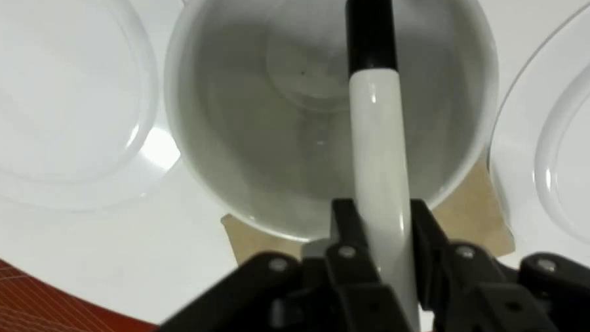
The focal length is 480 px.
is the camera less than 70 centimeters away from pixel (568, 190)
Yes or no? yes
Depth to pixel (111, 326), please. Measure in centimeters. about 74.4 centimeters
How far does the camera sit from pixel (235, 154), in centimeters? about 21.9 centimeters
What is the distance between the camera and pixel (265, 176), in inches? about 8.8 inches
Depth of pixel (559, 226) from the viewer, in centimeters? about 30.1 centimeters
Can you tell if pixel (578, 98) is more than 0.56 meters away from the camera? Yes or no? no
